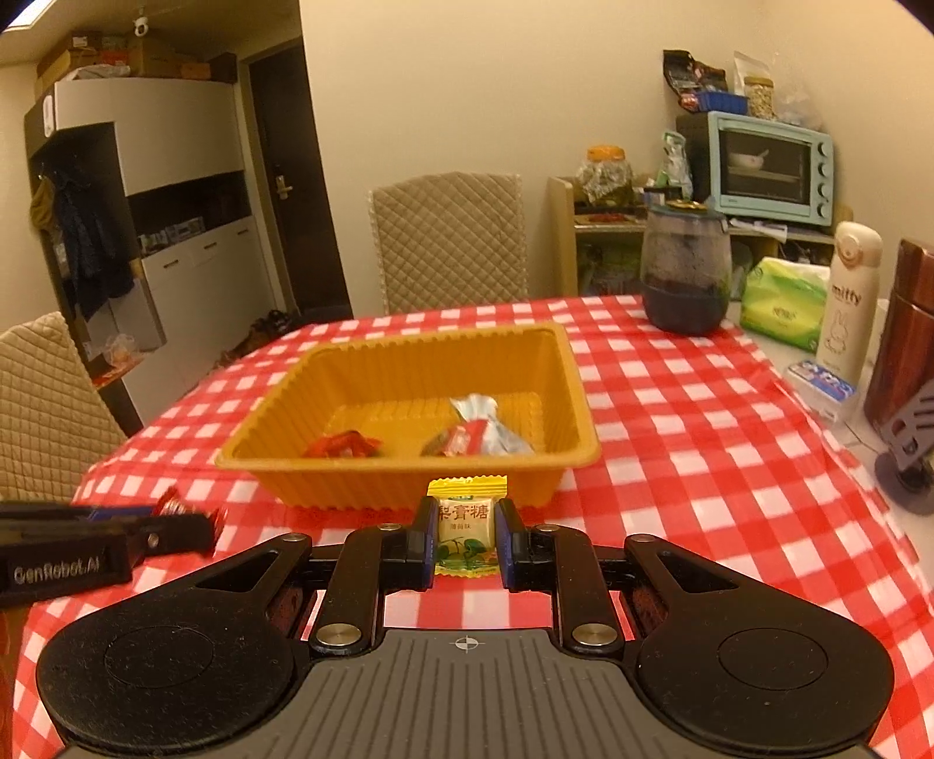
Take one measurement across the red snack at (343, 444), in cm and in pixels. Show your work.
Real size ~ 6.2 cm
Opposite edges: (310, 444), (381, 444)
Size in the image = 381 - 310 = 71 px
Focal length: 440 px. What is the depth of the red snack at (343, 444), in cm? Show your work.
Depth = focal length * real size / size in the image = 440 * 6.2 / 71 = 38.4 cm
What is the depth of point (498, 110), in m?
1.134
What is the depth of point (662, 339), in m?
0.504
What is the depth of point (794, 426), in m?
0.319
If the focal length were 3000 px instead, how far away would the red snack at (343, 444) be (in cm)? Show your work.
Depth = focal length * real size / size in the image = 3000 * 6.2 / 71 = 262.0 cm
